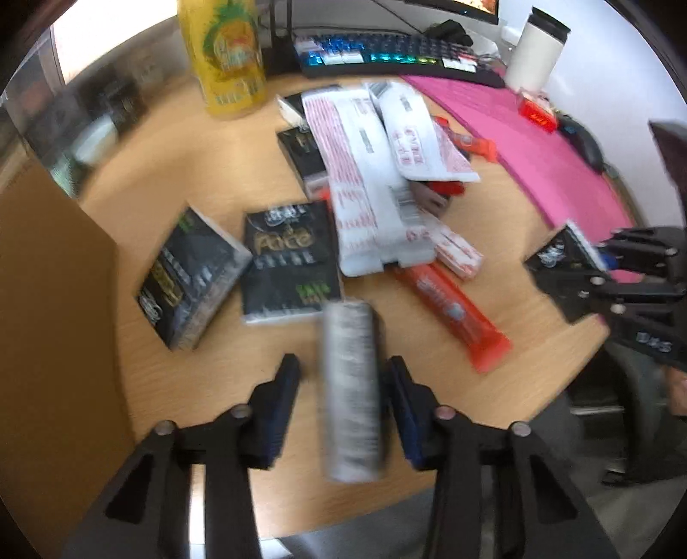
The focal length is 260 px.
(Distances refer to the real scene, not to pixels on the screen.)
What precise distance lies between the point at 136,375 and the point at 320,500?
0.124 m

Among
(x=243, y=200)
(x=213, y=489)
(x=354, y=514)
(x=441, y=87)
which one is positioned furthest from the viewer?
(x=441, y=87)

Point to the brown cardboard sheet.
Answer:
[51,322]

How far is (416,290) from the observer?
0.135 metres

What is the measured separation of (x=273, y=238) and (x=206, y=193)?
0.079 m

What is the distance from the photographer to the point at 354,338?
10.4 centimetres

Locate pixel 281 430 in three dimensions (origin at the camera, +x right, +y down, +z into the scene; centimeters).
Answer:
(-2.1, 4.7, 7.8)

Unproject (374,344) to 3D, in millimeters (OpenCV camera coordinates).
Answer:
(13, 22, 106)

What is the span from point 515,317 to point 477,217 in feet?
0.232

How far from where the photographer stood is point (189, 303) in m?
0.108

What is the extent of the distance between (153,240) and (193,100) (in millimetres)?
205

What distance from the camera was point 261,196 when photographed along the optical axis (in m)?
0.157

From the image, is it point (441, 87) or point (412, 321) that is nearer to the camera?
point (412, 321)

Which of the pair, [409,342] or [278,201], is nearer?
[409,342]

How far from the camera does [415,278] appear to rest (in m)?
0.133

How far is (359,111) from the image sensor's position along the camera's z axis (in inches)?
6.20

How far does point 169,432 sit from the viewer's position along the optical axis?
0.061m

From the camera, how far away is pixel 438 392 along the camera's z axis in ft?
0.390
